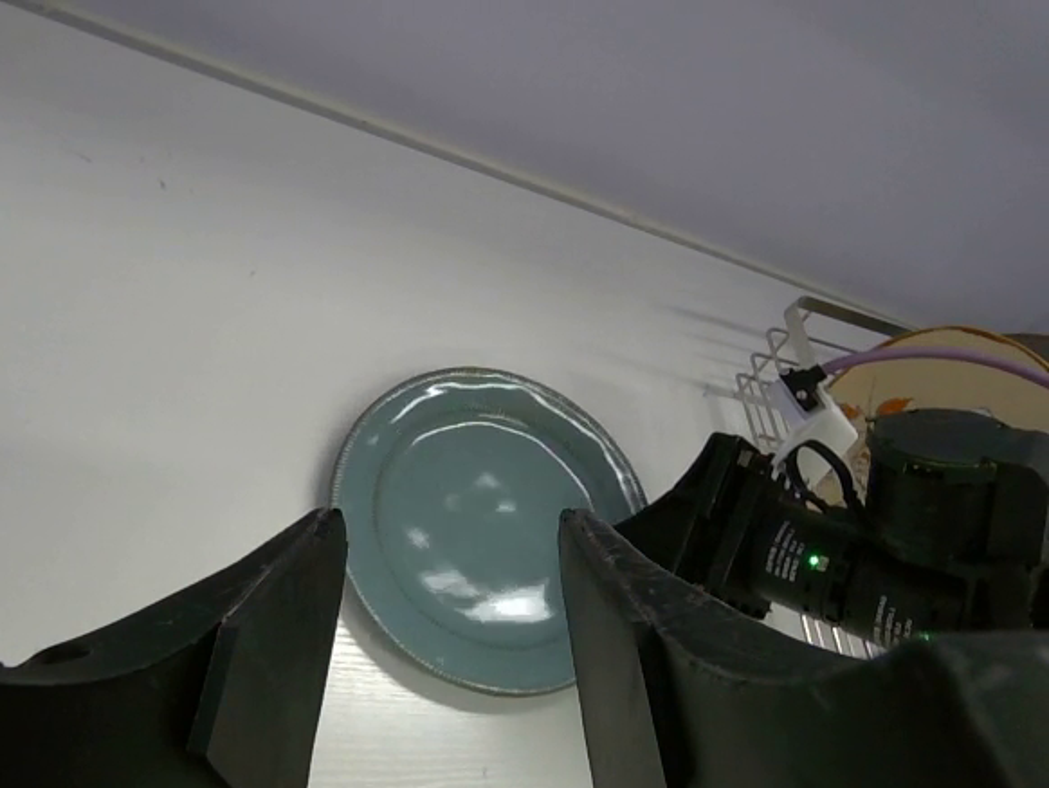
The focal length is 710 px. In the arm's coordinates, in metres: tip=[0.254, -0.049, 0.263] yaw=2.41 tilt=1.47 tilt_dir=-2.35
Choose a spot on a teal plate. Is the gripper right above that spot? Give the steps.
Teal plate: at (487, 523)
Spot straight below the gripper: (273, 730)
Error right in the picture ≈ 0.115 m
Error up in the picture ≈ 0.132 m
Picture right, in the arm's axes = (cos(yaw), sin(yaw)) = (cos(2.41), sin(2.41)) = (-0.744, 0.668)
Picture up, in the arm's axes = (-sin(yaw), cos(yaw)) = (-0.668, -0.744)
Move = error right · picture right + error up · picture up = 0.115 · (-0.744, 0.668) + 0.132 · (-0.668, -0.744) = (-0.174, -0.021) m
Goal = tip + move = (0.254, -0.049) + (-0.174, -0.021) = (0.080, -0.070) m
Length of the move = √((-0.174)² + (-0.021)²) = 0.175 m
Lined up (within 0.02 m)? 0.175 ≥ 0.02, so no
